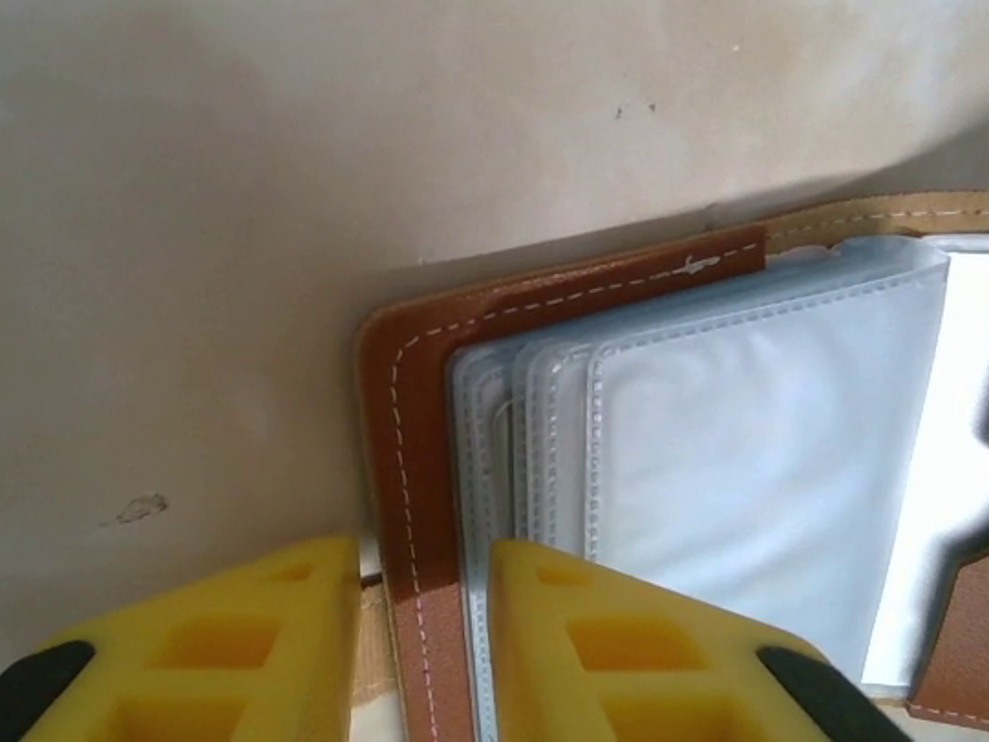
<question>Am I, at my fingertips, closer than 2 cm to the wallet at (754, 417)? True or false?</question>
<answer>false</answer>
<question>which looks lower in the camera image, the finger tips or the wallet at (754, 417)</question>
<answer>the finger tips</answer>
